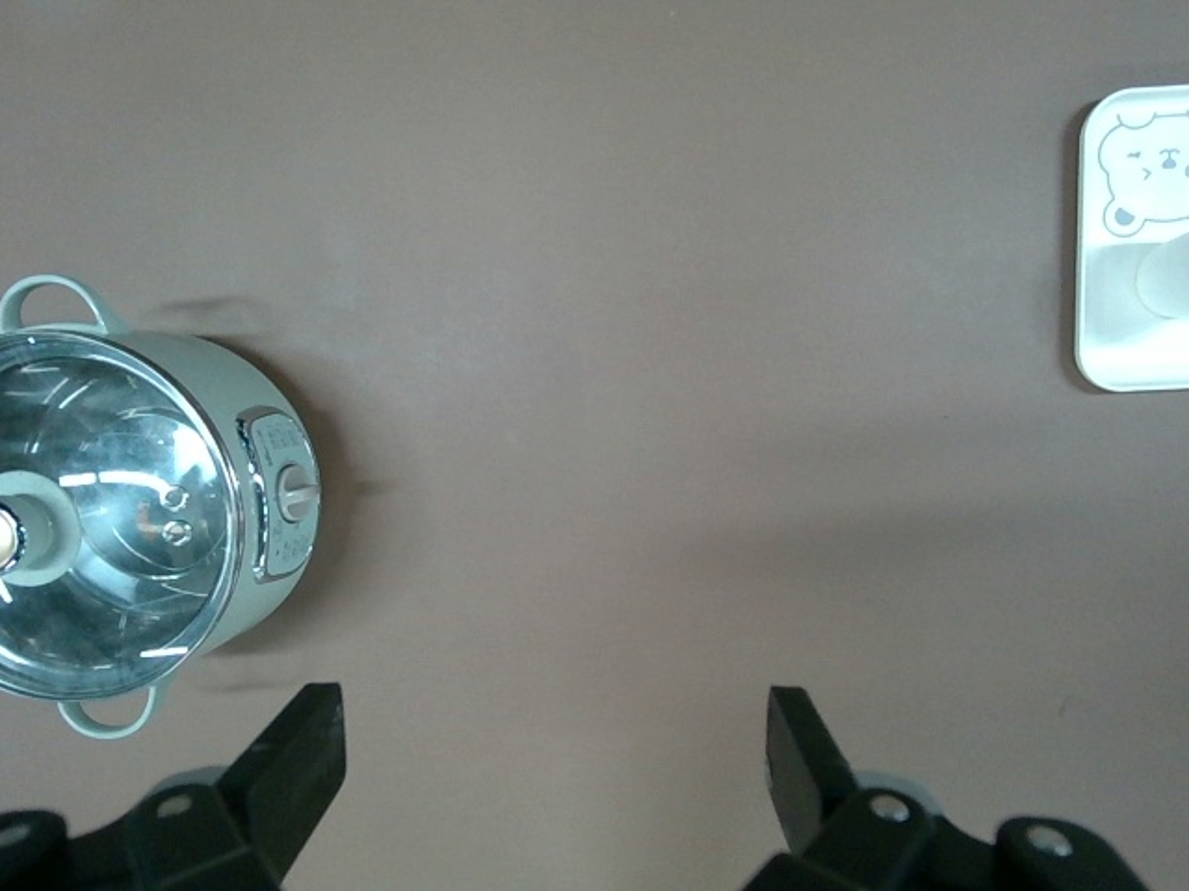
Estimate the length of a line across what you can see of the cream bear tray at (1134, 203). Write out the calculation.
Actual span ≈ 22.2 cm
Edge pixels: (1132, 90), (1132, 390)
Span in pixels = 390 - 90 = 300 px
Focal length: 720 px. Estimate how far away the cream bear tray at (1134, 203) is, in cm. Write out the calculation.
Distance from the camera = focal length × actual span / span in pixels = 720 × 22.2 / 300 = 53.3 cm
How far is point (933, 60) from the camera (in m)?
0.54
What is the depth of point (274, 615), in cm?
59.9
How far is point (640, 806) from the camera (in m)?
0.60
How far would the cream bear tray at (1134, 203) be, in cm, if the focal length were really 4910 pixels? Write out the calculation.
Distance from the camera = focal length × actual span / span in pixels = 4910 × 22.2 / 300 = 363.3 cm
